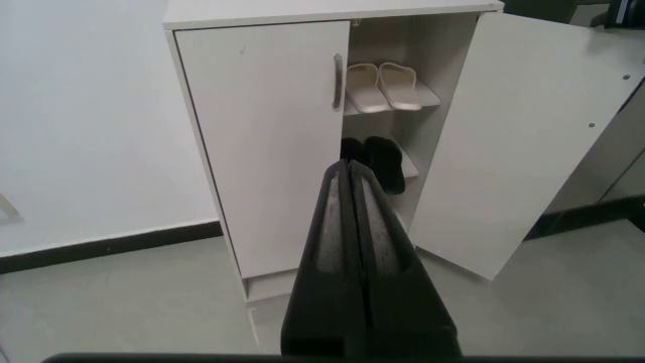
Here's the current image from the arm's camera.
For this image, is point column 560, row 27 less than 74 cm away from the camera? yes
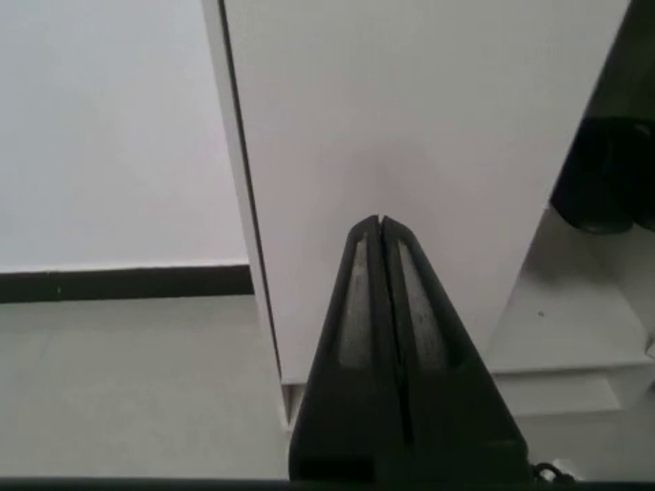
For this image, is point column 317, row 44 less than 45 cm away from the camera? yes
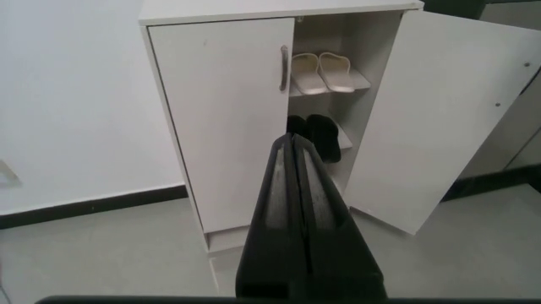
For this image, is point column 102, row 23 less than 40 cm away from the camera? no
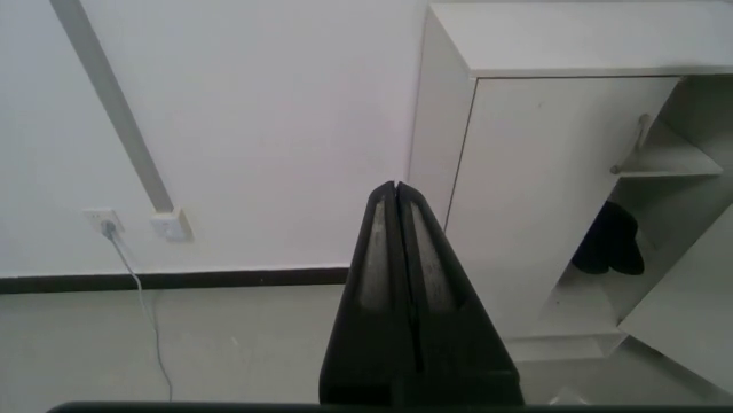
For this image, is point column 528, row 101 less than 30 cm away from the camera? no
